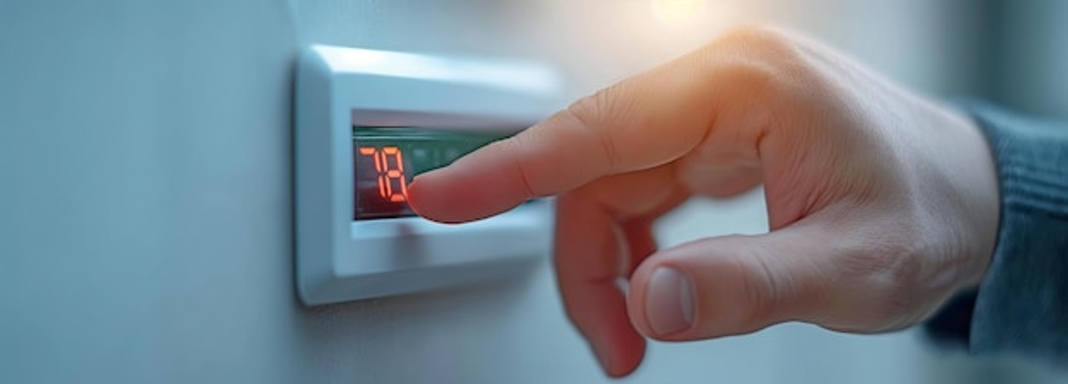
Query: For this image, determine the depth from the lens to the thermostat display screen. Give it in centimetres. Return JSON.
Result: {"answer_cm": 43.7}
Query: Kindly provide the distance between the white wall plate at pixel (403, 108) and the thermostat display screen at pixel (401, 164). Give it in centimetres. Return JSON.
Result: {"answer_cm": 1.6}
